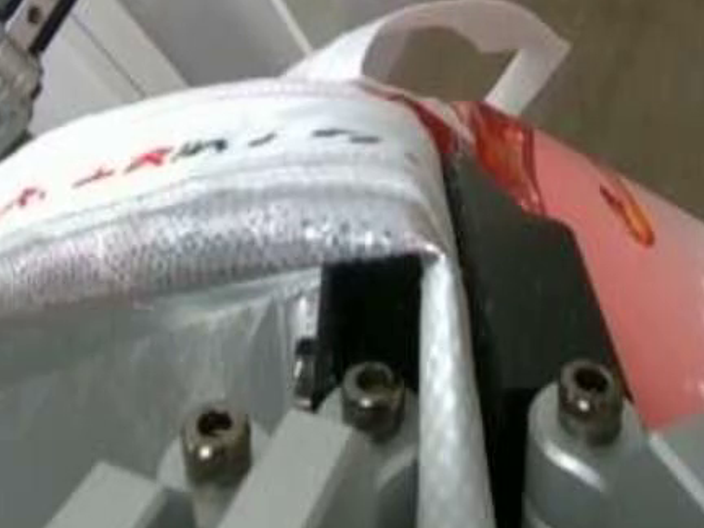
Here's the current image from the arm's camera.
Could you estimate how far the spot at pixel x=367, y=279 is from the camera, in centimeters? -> 12.0 cm
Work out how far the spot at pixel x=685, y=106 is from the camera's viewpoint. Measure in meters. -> 1.097 m
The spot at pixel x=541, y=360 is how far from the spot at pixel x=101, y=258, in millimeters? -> 74 mm
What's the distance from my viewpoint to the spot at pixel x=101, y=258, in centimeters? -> 13.3 cm
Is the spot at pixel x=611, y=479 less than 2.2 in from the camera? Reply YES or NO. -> NO
